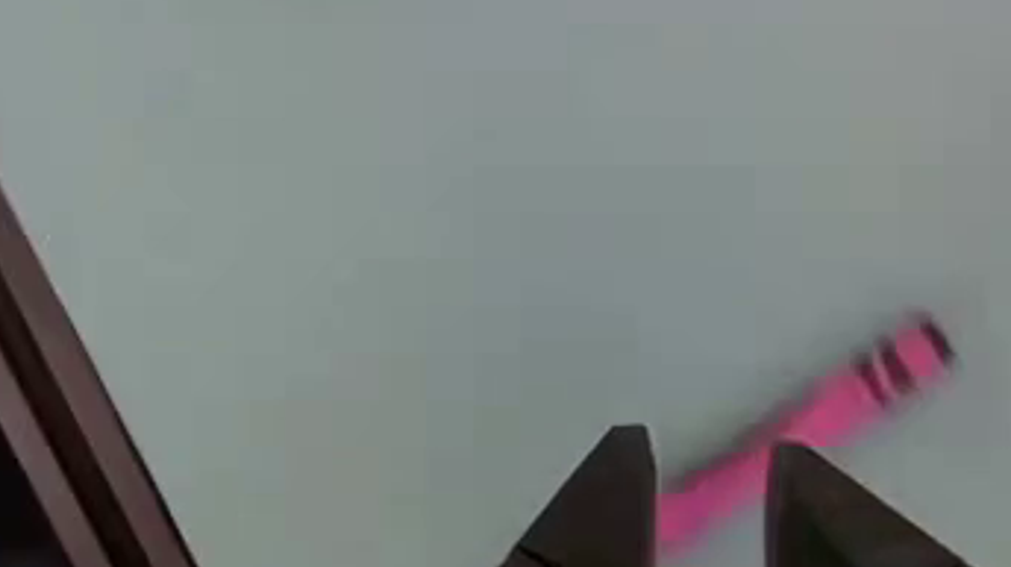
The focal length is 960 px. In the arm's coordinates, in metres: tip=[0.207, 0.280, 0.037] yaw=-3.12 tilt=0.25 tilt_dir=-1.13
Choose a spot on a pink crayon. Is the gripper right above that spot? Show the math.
Pink crayon: at (897, 371)
Going straight down, the gripper lands at: (715, 406)
Gap right in the picture ~ 0.027 m
Gap up in the picture ~ 0.006 m
Picture right, in the arm's axes = (cos(yaw), sin(yaw)) = (cos(-3.12), sin(-3.12)) = (-1.000, -0.022)
Picture up, in the arm's axes = (-sin(yaw), cos(yaw)) = (0.022, -1.000)
Move = gap right * picture right + gap up * picture up = 0.027 * (-1.000, -0.022) + 0.006 * (0.022, -1.000) = (-0.027, -0.007) m
New position = tip + move = (0.207, 0.280) + (-0.027, -0.007) = (0.180, 0.273) m
Length of the move = sqrt((-0.027)**2 + (-0.007)**2) = 0.028 m
Lined up (within 0.02 m)? 0.028 >= 0.02, so no
